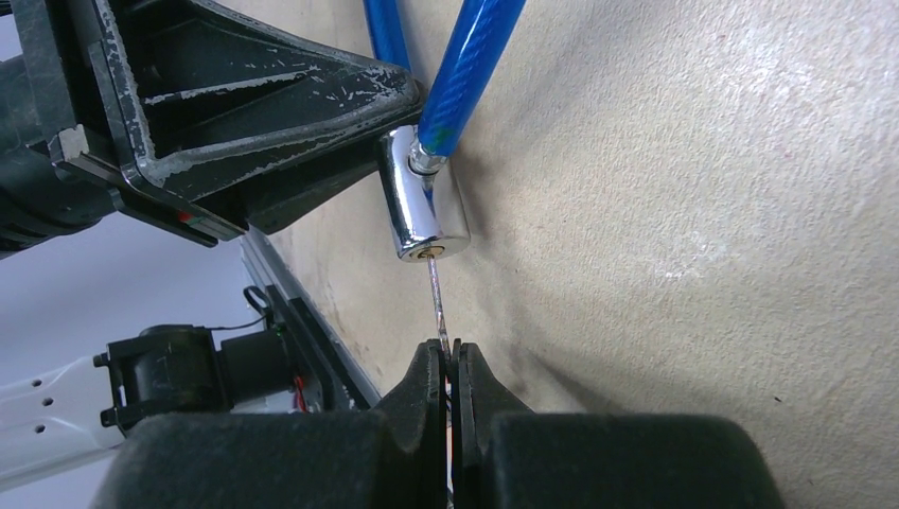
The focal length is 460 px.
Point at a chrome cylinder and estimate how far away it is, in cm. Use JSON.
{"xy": [428, 223], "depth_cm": 14.1}
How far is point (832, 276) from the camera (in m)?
0.077
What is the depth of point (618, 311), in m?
0.117
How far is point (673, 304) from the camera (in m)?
0.104
